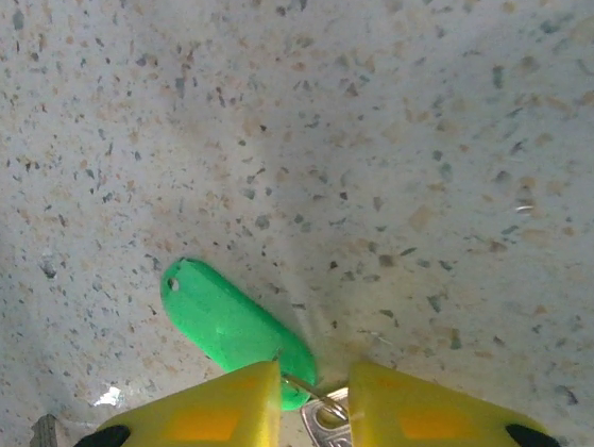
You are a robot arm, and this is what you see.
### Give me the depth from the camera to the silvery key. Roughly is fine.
about 104 millimeters

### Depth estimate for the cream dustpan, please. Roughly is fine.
This photo doesn't show any cream dustpan.

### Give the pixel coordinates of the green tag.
column 226, row 327

